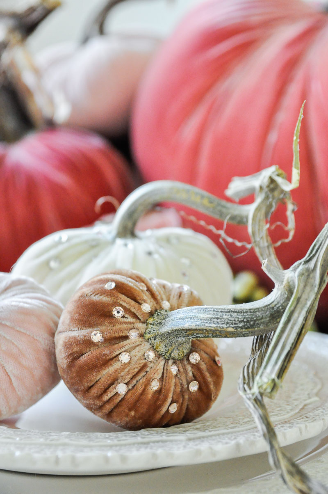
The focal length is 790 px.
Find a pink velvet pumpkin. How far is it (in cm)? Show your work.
Location: (98, 78)
Edge pixels: (50, 94), (159, 44)
Size in pixels = sqrt((159 - 50)^2 + (94 - 44)^2) = 120 px
Physical size ≈ 8.0 cm
Distance from the camera = focal length * physical size / size in pixels = 790 * 8.0 / 120 = 52.7 cm
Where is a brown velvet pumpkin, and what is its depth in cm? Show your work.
Location: (129, 357)
Edge pixels: (74, 295), (196, 418)
Size in pixels = sqrt((196 - 74)^2 + (418 - 295)^2) = 173 px
Physical size ≈ 5.8 cm
Distance from the camera = focal length * physical size / size in pixels = 790 * 5.8 / 173 = 26.5 cm
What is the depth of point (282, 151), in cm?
40.8
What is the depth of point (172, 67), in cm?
46.8
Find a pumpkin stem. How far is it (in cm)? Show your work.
Location: (215, 206)
Edge pixels: (120, 206), (293, 206)
Size in pixels = 293 - 120 = 173 px
Physical size ≈ 7.2 cm
Distance from the camera = focal length * physical size / size in pixels = 790 * 7.2 / 173 = 32.9 cm
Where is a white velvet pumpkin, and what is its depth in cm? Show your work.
Location: (128, 254)
Edge pixels: (20, 257), (228, 264)
Size in pixels = sqrt((228 - 20)^2 + (264 - 257)^2) = 208 px
Physical size ≈ 9.0 cm
Distance from the camera = focal length * physical size / size in pixels = 790 * 9.0 / 208 = 34.2 cm
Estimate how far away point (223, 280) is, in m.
0.358
